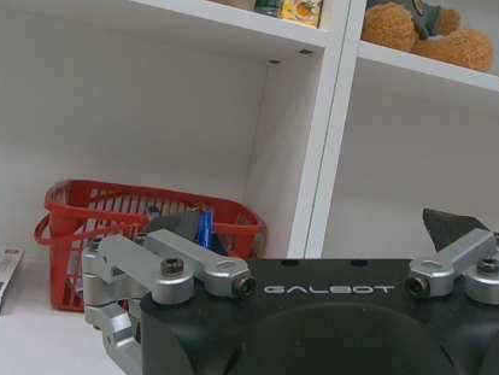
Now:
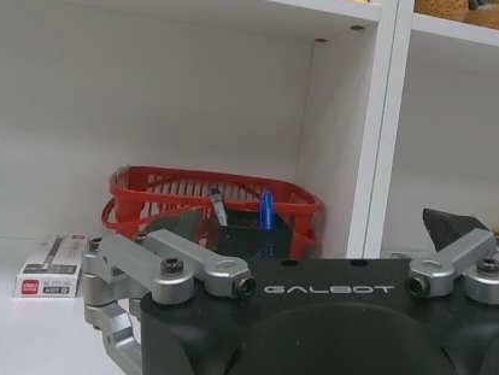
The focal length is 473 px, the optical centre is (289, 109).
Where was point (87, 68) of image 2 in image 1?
[34, 77]
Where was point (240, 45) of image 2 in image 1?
[194, 62]
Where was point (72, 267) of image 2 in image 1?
out of view
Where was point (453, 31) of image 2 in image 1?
[398, 61]
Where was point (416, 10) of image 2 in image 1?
[363, 38]
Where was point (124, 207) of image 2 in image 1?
[60, 224]
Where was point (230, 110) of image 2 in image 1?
[181, 126]
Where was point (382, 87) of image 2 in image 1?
[326, 112]
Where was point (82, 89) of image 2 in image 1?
[27, 99]
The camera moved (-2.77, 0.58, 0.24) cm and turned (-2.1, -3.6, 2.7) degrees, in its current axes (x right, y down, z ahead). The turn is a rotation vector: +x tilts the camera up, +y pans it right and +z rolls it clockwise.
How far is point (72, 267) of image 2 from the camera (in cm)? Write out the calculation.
Same point in image 1: out of view, so can't triangulate
Depth ≈ 51.0 cm
